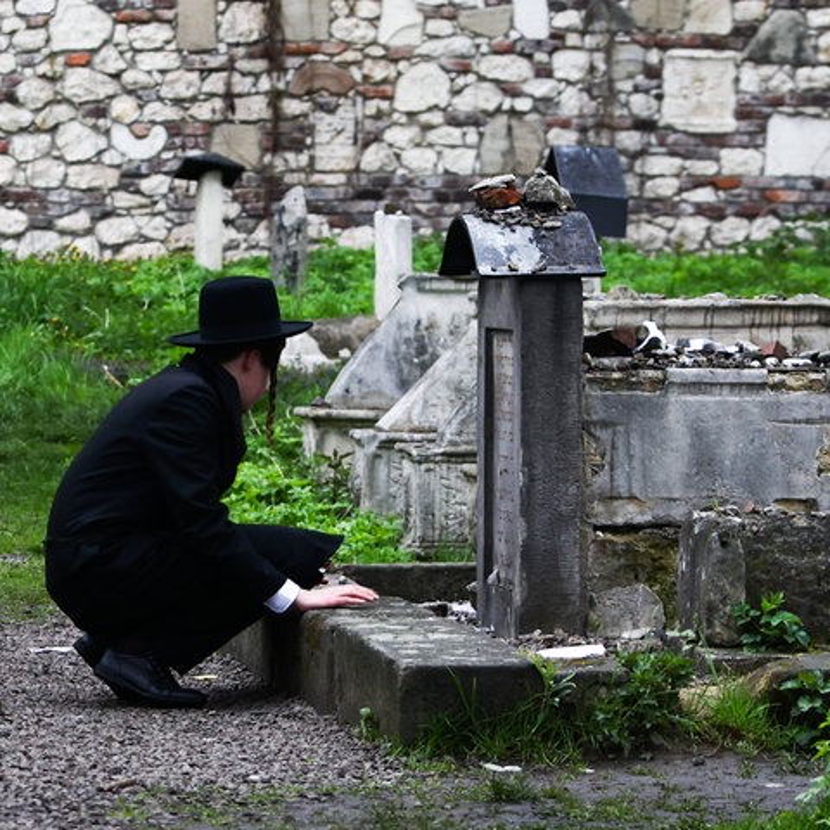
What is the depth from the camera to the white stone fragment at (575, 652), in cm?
1091.4
